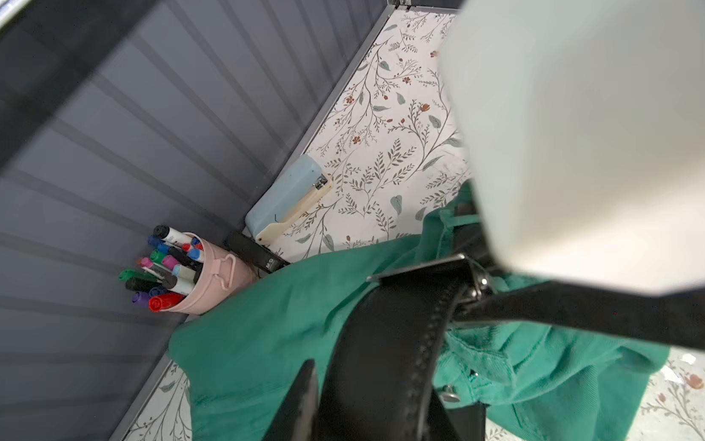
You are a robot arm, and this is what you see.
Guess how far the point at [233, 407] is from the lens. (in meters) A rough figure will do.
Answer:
Around 0.38 meters.
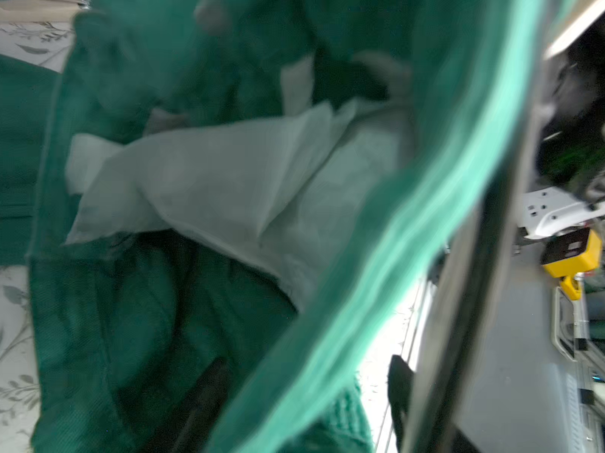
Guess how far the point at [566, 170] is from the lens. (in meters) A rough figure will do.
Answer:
Around 0.17 meters.
